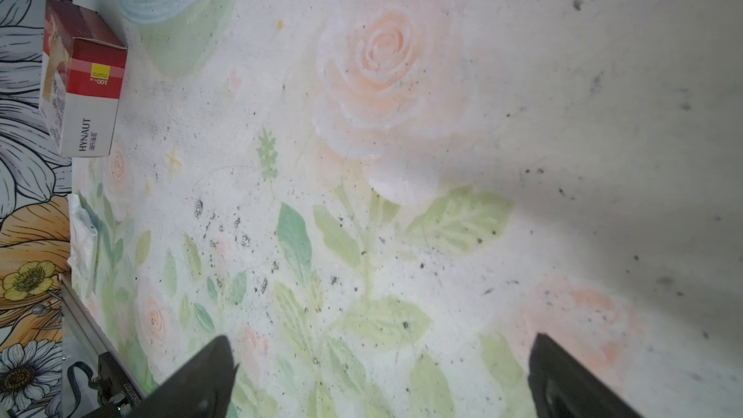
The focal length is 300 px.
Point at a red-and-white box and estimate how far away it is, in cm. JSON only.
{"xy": [82, 50], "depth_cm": 30.7}
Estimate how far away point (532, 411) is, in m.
0.132
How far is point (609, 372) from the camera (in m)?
0.117
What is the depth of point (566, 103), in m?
0.120
